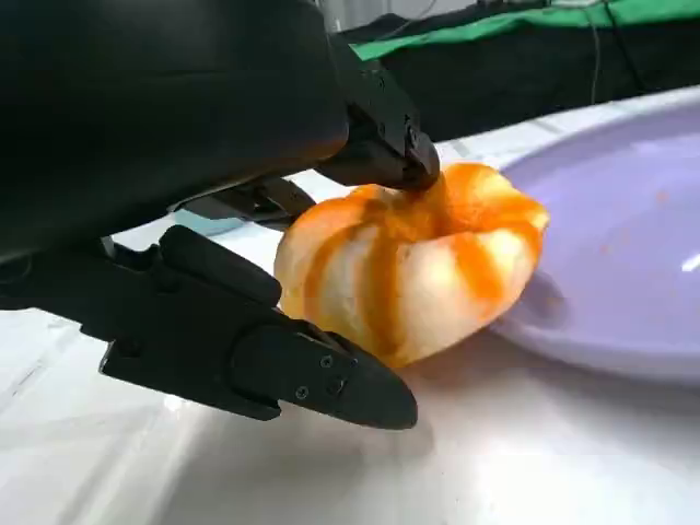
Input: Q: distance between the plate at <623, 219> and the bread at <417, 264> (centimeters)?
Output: About 15.1 centimeters apart.
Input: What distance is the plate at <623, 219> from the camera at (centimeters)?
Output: Estimated at 21.3 centimeters.
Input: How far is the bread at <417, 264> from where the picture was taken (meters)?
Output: 0.120 meters, roughly.
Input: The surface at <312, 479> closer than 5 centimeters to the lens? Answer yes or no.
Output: no
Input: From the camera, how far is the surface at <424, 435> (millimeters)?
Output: Estimated at 124 millimeters.
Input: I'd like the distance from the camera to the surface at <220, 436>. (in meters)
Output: It's 0.141 meters away.
